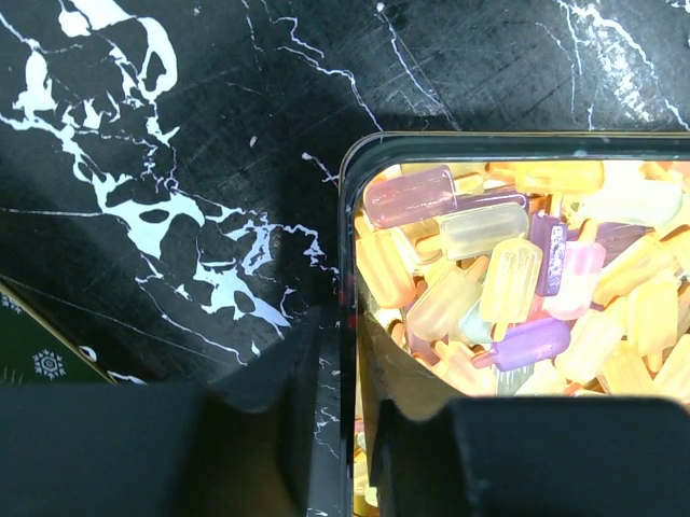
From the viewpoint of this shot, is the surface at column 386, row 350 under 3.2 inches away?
Nope.
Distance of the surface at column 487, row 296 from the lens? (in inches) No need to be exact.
Approx. 6 inches.
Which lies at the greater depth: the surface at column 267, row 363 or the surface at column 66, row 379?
The surface at column 66, row 379.
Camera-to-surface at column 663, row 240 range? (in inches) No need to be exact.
Approx. 5 inches.
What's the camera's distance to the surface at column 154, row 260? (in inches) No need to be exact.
Approx. 6 inches.
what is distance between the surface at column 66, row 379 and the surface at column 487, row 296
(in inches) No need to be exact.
Approx. 6 inches.
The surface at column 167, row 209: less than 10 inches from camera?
Yep.
